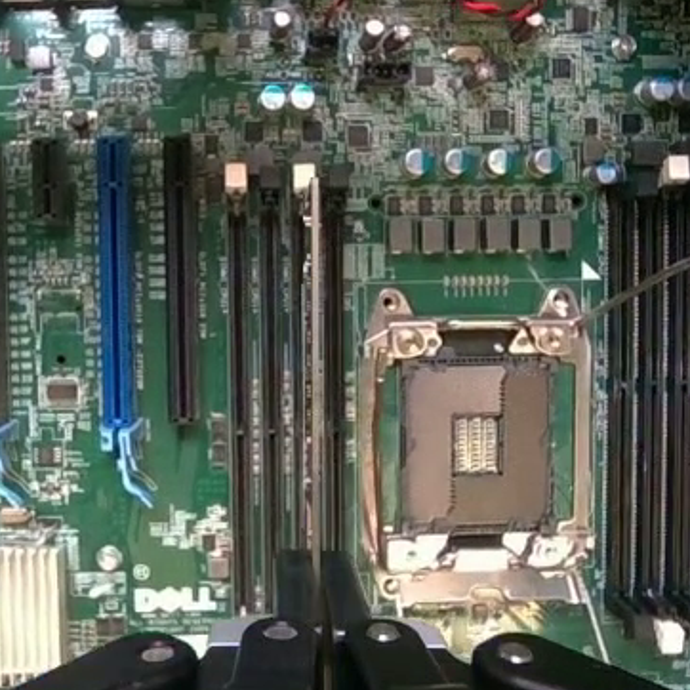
I'm about to grab the processor socket. How wide is it in cm?
=> Around 7.8 cm
